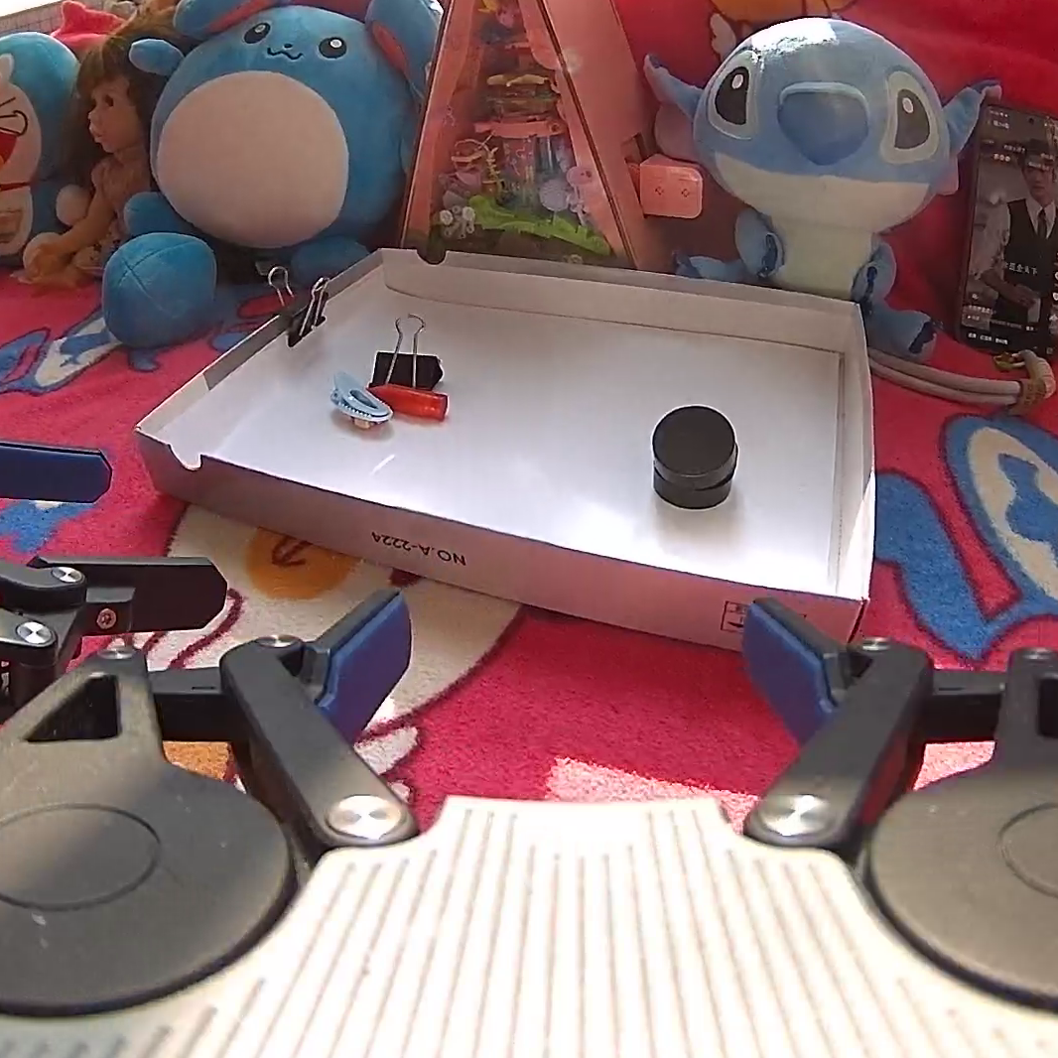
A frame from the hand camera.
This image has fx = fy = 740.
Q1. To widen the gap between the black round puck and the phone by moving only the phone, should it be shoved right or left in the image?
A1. Right.

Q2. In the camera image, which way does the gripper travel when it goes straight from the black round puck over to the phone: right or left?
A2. Right.

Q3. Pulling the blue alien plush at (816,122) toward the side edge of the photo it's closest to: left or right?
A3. Right.

